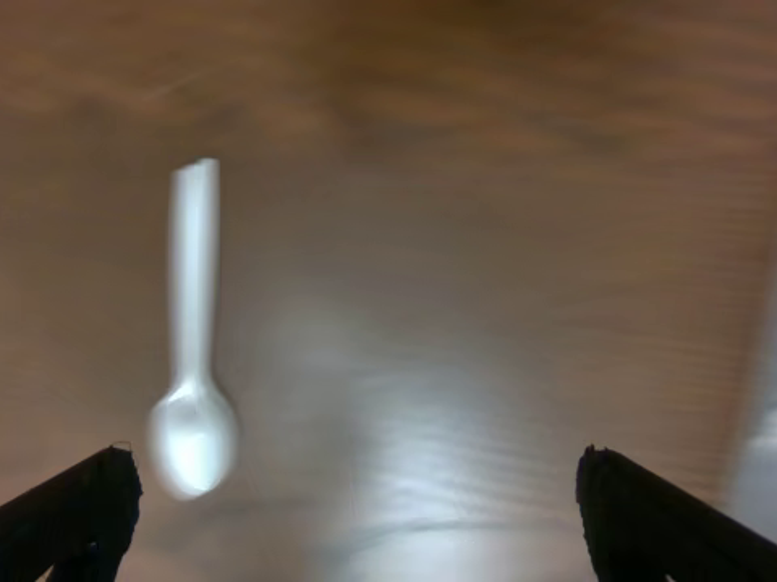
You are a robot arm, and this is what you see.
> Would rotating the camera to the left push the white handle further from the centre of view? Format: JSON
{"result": "no"}
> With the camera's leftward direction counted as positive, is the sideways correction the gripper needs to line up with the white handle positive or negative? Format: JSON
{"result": "positive"}
